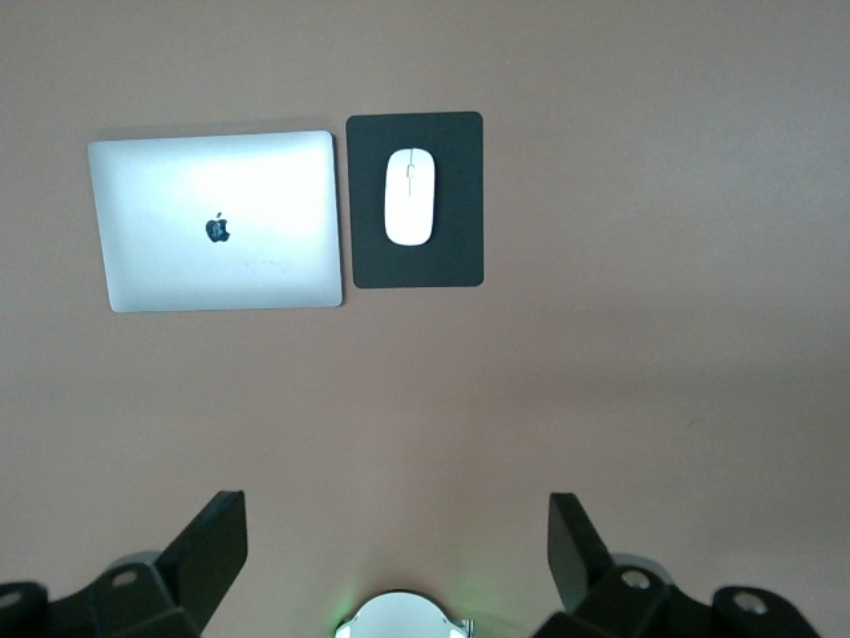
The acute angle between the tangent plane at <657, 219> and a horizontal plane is 0°.
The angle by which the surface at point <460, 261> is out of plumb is 89°.
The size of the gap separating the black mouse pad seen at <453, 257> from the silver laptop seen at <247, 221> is 1.5 cm.
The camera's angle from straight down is 10°.
